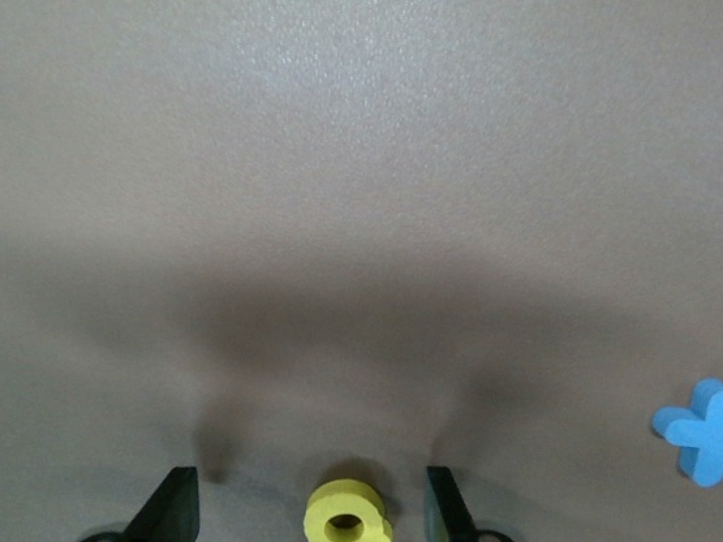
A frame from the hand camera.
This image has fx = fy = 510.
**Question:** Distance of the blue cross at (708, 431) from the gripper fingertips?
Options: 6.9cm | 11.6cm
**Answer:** 11.6cm

